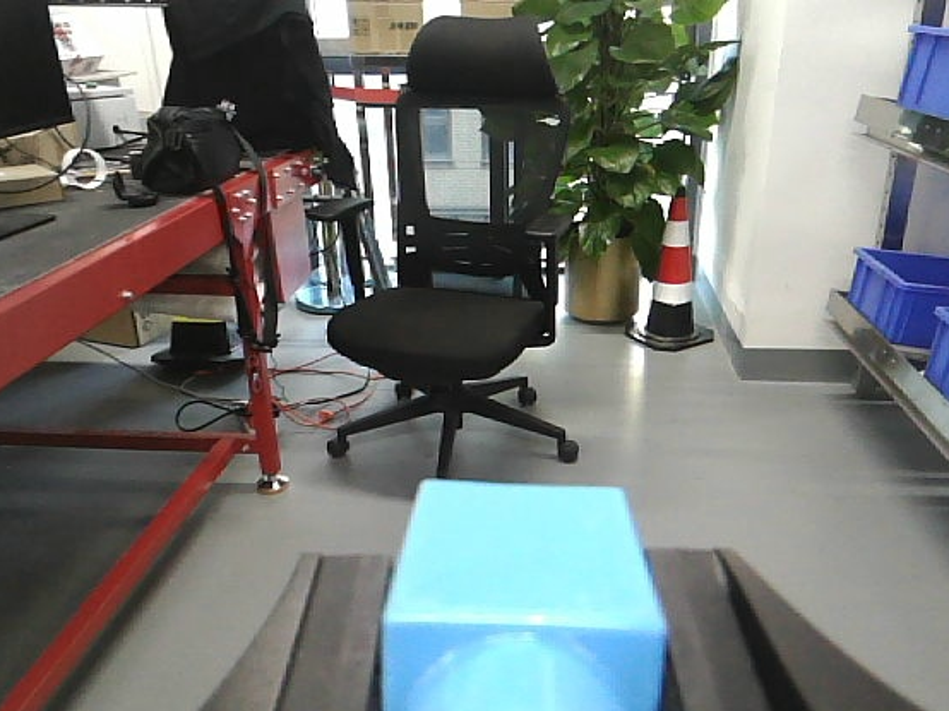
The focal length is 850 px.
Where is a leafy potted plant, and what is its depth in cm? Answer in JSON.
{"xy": [629, 64], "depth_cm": 266.2}
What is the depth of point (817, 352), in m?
2.532
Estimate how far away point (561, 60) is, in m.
2.577
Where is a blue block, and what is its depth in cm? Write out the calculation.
Pixel: (523, 651)
Edges: (382, 651), (665, 651)
Apparent size = 665 - 382 = 283 px
Actual size ~ 2.8 cm
Depth = focal length * actual size / apparent size = 850 * 2.8 / 283 = 8.4 cm
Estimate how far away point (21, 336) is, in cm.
117.5
